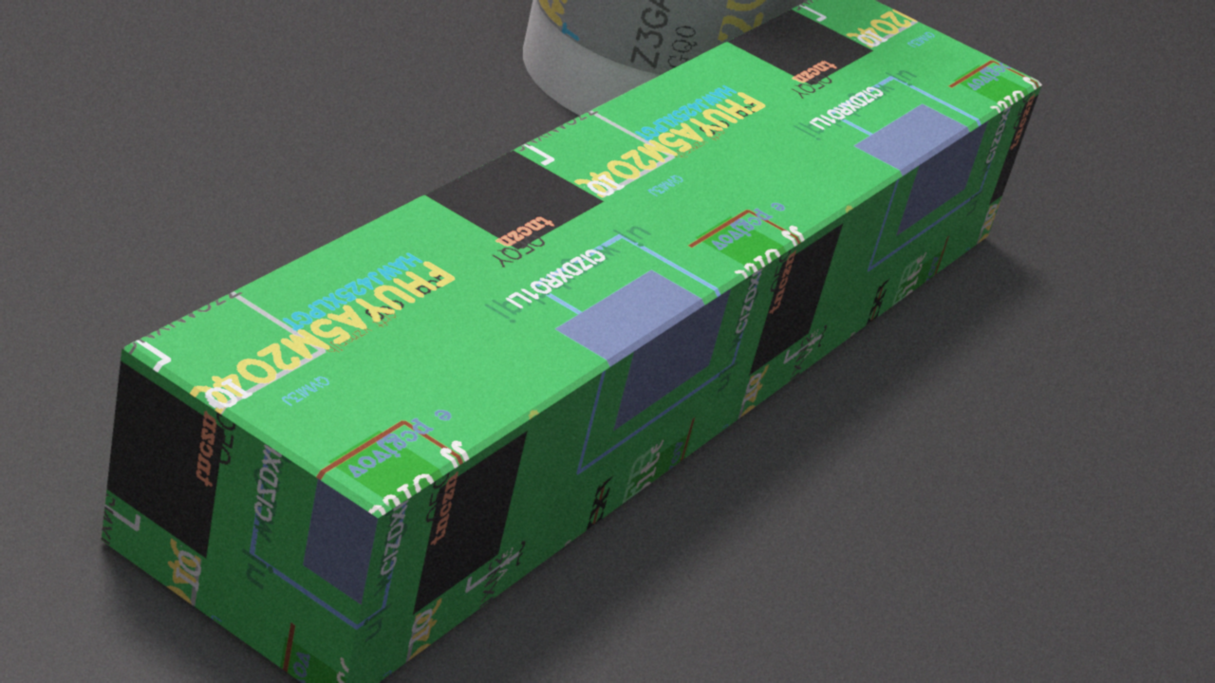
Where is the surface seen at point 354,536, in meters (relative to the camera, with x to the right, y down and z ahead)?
(-0.034, 0.026, 0.311)

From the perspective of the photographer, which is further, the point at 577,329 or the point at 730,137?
the point at 730,137

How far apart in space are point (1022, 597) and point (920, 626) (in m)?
0.022

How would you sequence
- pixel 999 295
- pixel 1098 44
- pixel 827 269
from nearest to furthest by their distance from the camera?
pixel 827 269 < pixel 999 295 < pixel 1098 44

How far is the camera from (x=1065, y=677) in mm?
367

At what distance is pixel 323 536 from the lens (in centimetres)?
31.5

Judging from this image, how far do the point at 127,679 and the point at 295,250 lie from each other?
0.377 feet

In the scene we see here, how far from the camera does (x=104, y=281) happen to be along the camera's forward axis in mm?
400

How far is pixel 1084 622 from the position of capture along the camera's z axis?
1.243 ft

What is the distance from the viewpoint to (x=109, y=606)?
33.6cm

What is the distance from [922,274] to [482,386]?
0.142m

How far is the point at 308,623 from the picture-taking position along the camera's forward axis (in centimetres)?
32.4

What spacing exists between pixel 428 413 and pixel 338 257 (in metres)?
0.039

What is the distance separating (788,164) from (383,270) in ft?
0.284

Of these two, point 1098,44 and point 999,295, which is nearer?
point 999,295

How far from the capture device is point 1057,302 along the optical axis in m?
0.460

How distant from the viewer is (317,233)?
425 millimetres

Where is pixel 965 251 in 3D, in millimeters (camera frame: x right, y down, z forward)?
(72, -18, 466)

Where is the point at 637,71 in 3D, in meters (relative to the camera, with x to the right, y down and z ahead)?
(0.006, -0.055, 0.471)

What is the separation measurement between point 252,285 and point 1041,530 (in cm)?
14.4

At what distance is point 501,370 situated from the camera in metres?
0.338

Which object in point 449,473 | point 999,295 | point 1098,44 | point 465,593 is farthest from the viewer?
point 1098,44
